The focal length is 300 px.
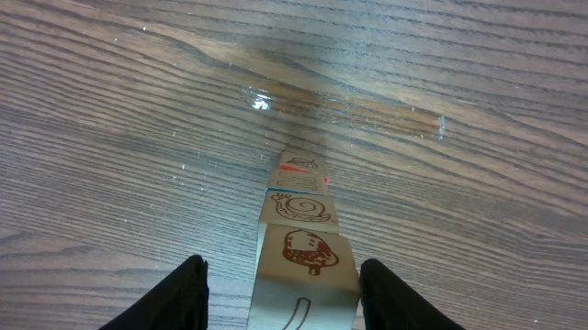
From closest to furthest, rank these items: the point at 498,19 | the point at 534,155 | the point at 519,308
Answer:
the point at 498,19
the point at 534,155
the point at 519,308

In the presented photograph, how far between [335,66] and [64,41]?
6.59 inches

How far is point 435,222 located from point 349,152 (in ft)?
0.263

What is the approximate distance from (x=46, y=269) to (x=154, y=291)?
23.0 centimetres

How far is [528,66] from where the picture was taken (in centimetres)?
17.8

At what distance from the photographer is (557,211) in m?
0.203

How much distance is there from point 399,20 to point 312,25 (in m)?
0.051

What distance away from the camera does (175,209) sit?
0.211 meters

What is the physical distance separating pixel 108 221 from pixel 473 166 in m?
0.257

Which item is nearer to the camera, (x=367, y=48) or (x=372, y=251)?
(x=367, y=48)

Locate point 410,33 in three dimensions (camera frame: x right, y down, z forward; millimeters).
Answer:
(70, -77, 175)

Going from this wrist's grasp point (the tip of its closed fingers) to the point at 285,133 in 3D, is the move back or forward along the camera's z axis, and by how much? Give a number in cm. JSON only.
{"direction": "forward", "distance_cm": 9.9}

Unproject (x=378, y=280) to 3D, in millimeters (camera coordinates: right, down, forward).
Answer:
(23, 31, 77)

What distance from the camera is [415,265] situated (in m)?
0.218

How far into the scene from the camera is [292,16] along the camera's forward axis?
0.175 meters

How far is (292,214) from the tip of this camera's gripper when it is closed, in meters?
0.025

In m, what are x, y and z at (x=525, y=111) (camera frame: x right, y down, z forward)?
(0.148, -0.033, 0.186)

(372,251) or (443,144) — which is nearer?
(443,144)

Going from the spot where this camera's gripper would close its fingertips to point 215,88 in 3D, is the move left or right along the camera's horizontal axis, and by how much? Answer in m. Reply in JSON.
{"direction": "left", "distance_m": 0.047}

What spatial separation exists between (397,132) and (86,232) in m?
0.232

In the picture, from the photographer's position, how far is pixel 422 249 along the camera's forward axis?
0.214 meters

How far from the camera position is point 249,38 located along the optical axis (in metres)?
0.178

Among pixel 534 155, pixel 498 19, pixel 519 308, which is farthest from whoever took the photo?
pixel 519 308

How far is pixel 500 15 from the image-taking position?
0.562 ft

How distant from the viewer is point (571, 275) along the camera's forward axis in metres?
0.216

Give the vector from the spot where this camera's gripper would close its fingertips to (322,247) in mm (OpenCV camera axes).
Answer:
(10, -8, 2)

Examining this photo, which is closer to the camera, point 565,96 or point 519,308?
point 565,96
